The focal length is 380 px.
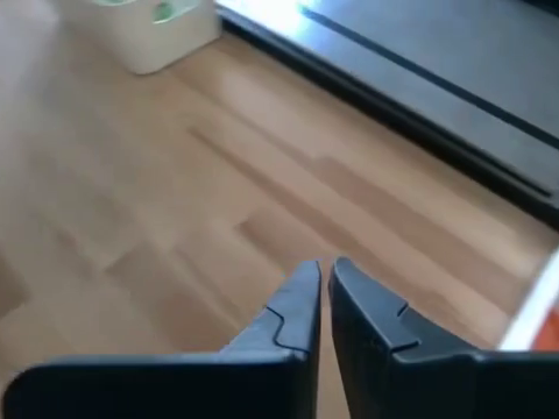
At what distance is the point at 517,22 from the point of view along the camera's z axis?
2.012 metres

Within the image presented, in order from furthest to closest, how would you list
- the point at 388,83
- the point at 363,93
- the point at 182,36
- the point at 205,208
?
the point at 388,83 > the point at 182,36 > the point at 363,93 > the point at 205,208

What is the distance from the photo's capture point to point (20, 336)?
25.5 centimetres

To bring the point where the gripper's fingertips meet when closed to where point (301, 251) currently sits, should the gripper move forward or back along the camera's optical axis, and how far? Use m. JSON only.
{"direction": "forward", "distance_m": 0.186}

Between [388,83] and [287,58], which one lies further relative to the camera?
[388,83]

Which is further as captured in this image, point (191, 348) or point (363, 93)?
point (363, 93)

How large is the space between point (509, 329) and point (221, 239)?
0.728ft

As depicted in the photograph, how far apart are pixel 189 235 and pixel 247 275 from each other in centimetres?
5.8

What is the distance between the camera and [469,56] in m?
1.842

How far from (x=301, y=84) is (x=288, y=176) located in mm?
127

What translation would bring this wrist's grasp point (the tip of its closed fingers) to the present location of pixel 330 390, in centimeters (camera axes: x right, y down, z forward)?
(1.8, 9.8, 13.1)

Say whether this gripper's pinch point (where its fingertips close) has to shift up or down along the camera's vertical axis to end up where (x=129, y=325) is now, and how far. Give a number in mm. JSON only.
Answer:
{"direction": "down", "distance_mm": 61}

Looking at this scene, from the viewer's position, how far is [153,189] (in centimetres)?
32.5

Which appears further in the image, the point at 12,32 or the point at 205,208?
the point at 12,32

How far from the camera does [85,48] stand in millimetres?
430

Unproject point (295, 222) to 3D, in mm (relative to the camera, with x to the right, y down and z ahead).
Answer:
(13, 11, 309)

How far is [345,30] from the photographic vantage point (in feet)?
6.369

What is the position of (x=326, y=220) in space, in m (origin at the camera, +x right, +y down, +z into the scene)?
(0.039, 0.009, 0.310)

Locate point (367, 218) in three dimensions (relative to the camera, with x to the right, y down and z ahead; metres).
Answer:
(0.073, 0.007, 0.313)

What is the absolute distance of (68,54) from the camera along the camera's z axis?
0.425m

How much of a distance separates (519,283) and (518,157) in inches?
56.96

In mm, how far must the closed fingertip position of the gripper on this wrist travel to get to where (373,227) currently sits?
209

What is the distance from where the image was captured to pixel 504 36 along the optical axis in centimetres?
194.0

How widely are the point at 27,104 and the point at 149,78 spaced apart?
0.120 meters

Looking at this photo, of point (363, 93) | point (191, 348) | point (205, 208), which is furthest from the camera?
point (363, 93)

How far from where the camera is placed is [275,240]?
300mm

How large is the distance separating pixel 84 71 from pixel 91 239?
0.213 m
